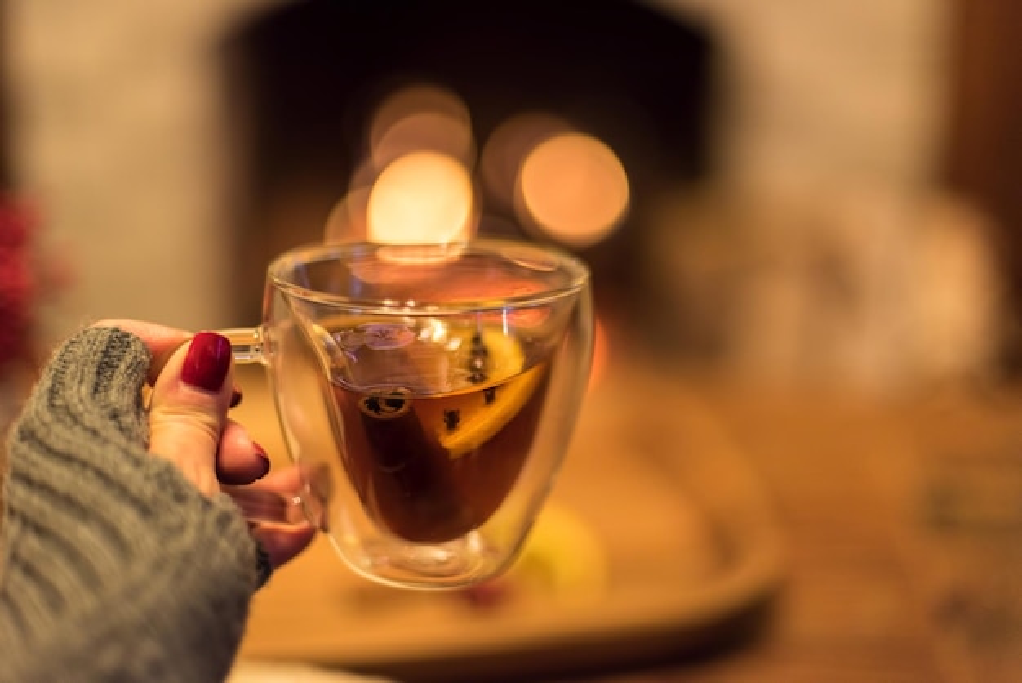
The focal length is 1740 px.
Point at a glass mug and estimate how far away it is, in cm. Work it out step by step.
Pixel: (423, 396)
Edge pixels: (407, 585), (436, 245)
Apparent span = √((436 - 407)² + (585 - 245)²) = 341 px
Actual span ≈ 9.5 cm
Distance from the camera = focal length · actual span / apparent span = 1740 · 9.5 / 341 = 48.5 cm
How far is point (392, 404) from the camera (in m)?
0.465
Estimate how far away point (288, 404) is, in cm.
49.6
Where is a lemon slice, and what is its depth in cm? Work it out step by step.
Pixel: (492, 396)
Edge pixels: (453, 458), (521, 348)
Apparent span = √((521 - 453)² + (458 - 348)²) = 129 px
Actual span ≈ 3.5 cm
Distance from the camera = focal length · actual span / apparent span = 1740 · 3.5 / 129 = 47.2 cm
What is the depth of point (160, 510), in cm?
40.2
